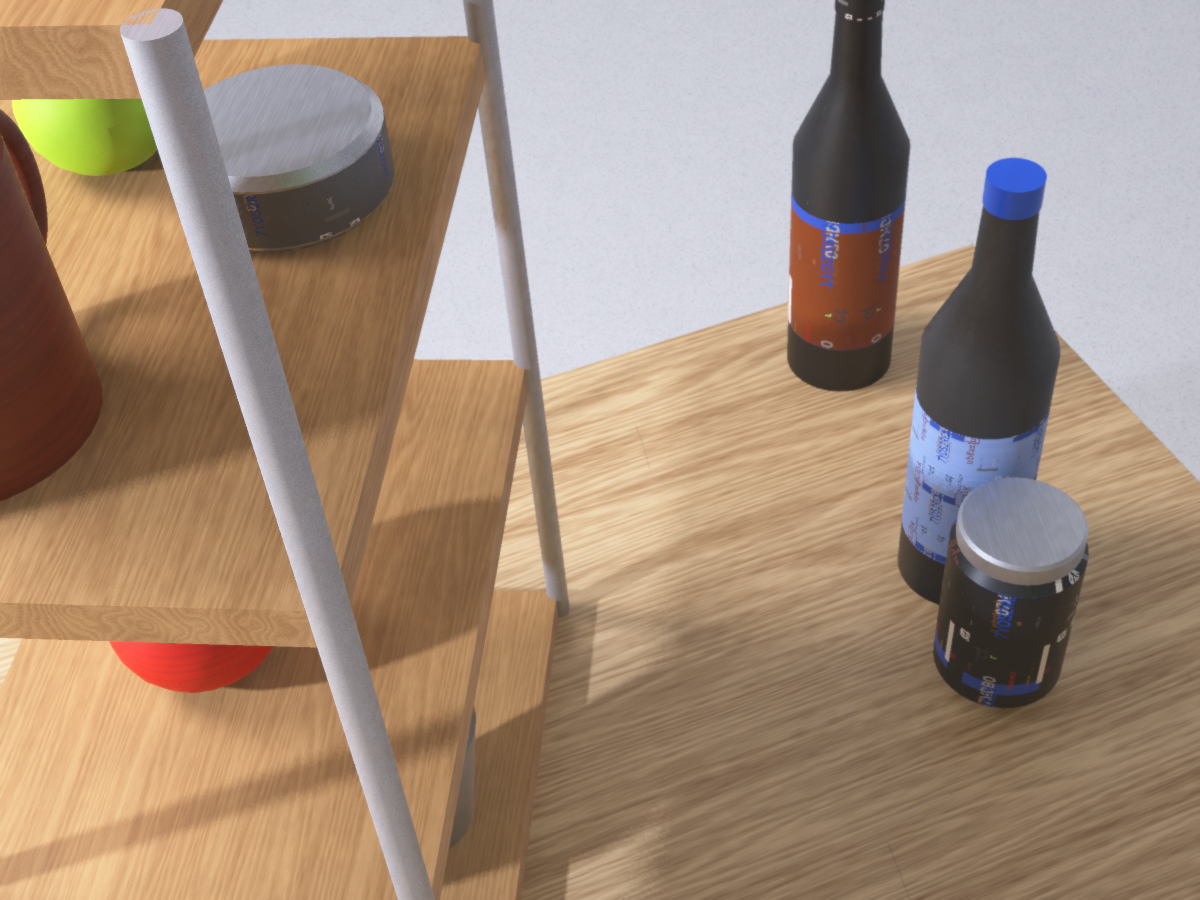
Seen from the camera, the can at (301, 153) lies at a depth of 0.574 m.
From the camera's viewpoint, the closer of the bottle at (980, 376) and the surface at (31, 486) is the surface at (31, 486).
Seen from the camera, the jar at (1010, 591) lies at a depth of 0.832 m.
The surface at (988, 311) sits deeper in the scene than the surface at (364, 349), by 0.270 m.
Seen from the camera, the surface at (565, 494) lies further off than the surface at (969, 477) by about 0.174 m.
